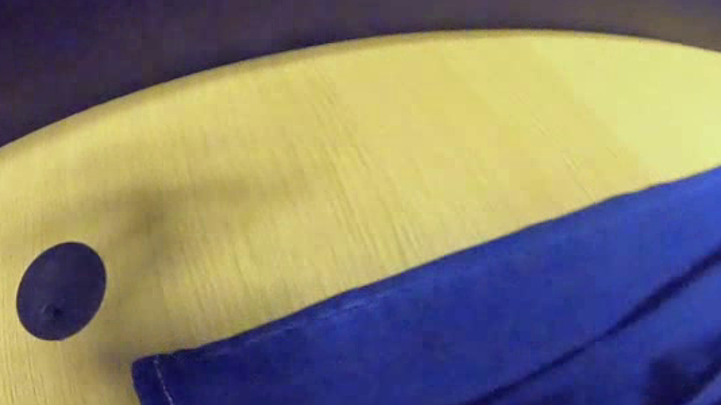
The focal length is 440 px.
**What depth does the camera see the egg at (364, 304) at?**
egg not found

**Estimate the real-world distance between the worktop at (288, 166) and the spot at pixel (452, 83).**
approximately 0.121 m

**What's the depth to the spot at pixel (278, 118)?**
approximately 0.223 m

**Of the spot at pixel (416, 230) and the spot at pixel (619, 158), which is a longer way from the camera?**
the spot at pixel (619, 158)

